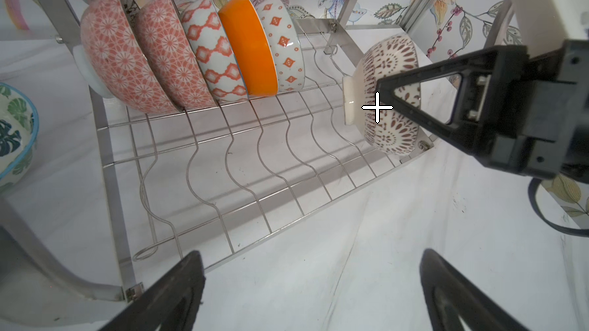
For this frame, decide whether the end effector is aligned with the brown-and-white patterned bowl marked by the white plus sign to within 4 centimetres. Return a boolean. False
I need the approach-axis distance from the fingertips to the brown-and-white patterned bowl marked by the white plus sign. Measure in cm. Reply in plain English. In the gripper's forward direction, the gap from the tips to the brown-and-white patterned bowl marked by the white plus sign measures 10.3 centimetres.
